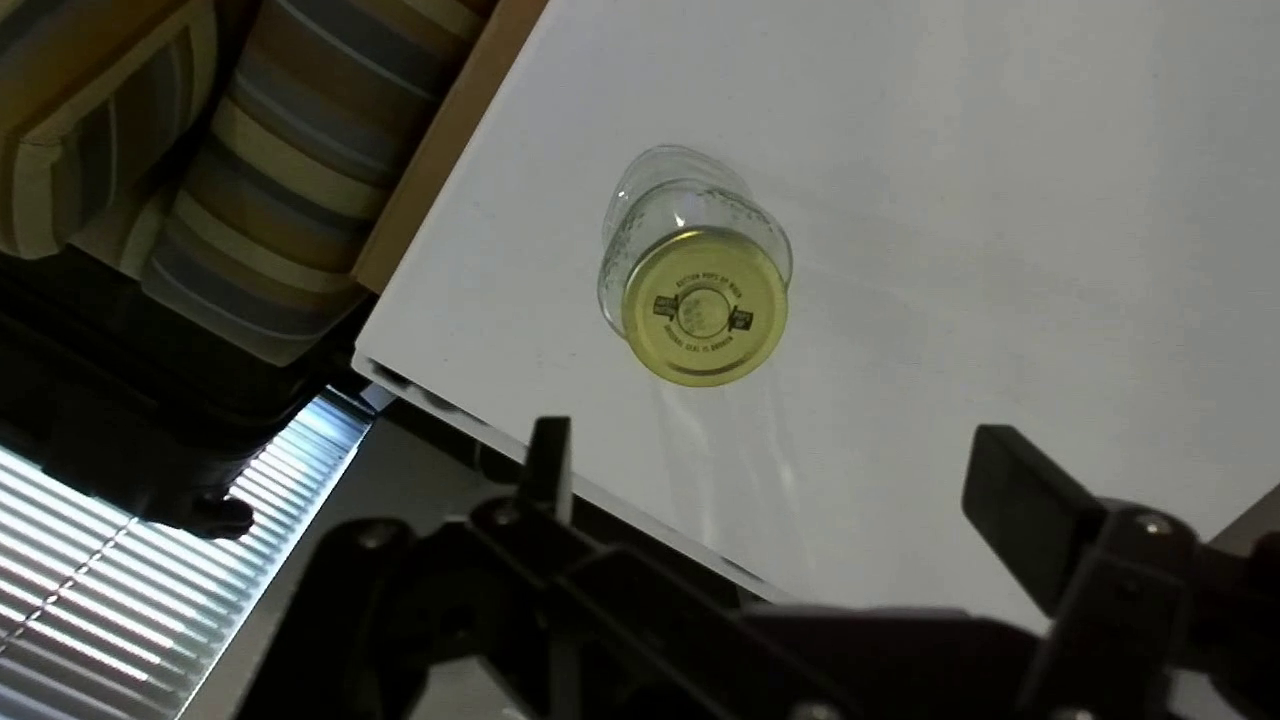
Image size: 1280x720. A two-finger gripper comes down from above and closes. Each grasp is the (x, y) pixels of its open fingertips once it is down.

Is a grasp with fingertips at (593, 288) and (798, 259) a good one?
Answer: Yes

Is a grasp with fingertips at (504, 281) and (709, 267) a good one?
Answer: No

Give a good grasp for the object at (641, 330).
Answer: [[593, 307], [803, 258]]

